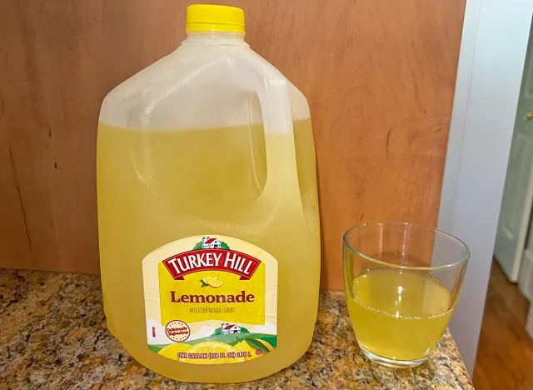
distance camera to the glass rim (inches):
20
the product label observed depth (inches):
20
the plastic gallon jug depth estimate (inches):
20
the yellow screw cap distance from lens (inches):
20
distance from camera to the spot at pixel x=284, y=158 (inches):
19
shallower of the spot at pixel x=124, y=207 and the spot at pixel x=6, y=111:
spot at pixel x=124, y=207
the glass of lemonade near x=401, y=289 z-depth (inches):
21
